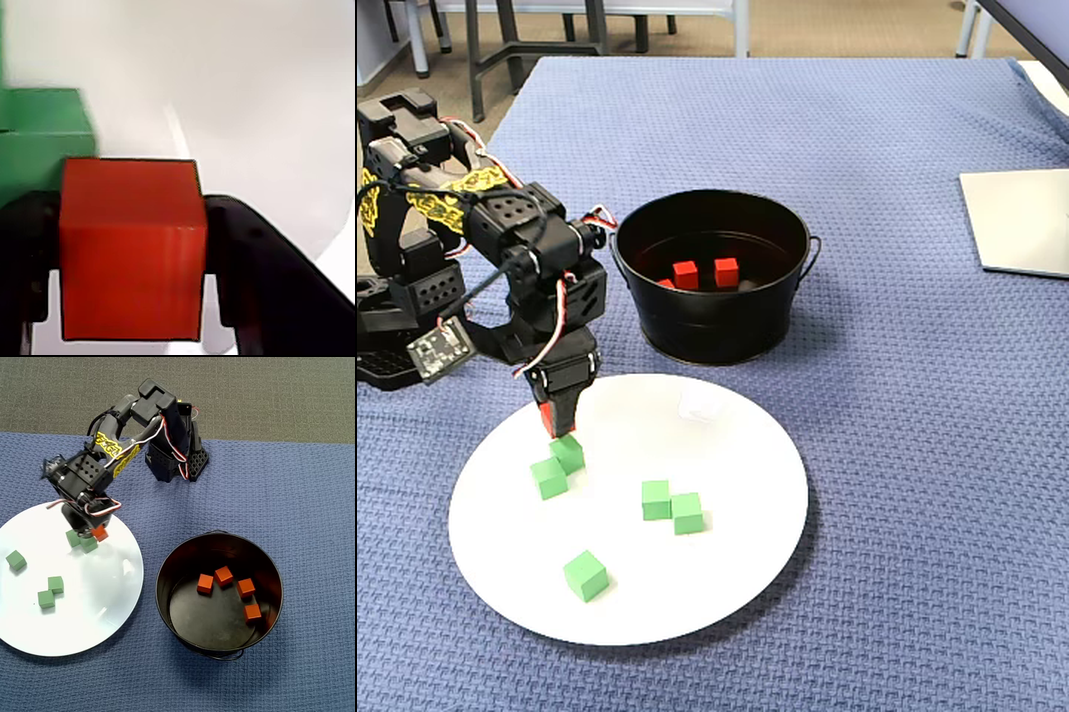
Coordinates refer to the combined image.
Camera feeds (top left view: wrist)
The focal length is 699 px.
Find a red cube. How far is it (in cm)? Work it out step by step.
Pixel: (133, 248)
Opposite edges: (59, 249), (206, 251)
Apparent size = √((206 - 59)² + (251 - 249)²) = 147 px
Physical size ≈ 2.3 cm
Distance = focal length × physical size / apparent size = 699 × 2.3 / 147 = 10.9 cm
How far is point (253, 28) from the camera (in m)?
0.137
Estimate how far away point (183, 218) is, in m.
0.107
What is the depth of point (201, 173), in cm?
15.0
